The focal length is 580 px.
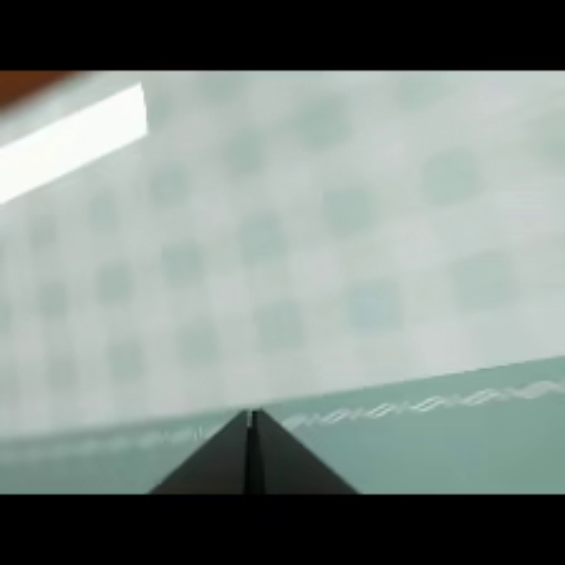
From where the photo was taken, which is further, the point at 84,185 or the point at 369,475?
the point at 84,185

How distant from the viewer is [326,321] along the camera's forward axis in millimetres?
456

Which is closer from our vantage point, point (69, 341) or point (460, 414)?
point (460, 414)

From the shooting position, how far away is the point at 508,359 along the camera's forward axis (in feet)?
1.300

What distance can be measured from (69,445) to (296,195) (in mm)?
314

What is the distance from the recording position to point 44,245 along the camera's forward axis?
583 millimetres

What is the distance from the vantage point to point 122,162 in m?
0.559

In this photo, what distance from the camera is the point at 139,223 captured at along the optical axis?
0.543m

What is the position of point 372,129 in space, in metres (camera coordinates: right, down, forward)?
(0.099, -0.145, 0.454)

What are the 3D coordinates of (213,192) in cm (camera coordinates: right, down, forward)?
(-2.9, -10.7, 51.3)

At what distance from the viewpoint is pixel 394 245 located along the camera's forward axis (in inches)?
17.30

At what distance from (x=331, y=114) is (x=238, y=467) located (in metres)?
0.384

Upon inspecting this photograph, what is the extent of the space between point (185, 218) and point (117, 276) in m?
0.086

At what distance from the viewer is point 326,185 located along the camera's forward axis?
465mm

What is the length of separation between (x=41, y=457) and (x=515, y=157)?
485mm

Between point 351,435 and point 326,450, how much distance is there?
0.024 metres

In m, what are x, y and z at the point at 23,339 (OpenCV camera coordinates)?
(-0.219, 0.025, 0.573)

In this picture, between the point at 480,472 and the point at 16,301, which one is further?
the point at 16,301

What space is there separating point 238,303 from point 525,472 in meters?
0.247

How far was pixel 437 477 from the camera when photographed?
409 mm

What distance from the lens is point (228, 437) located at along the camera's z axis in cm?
16.8
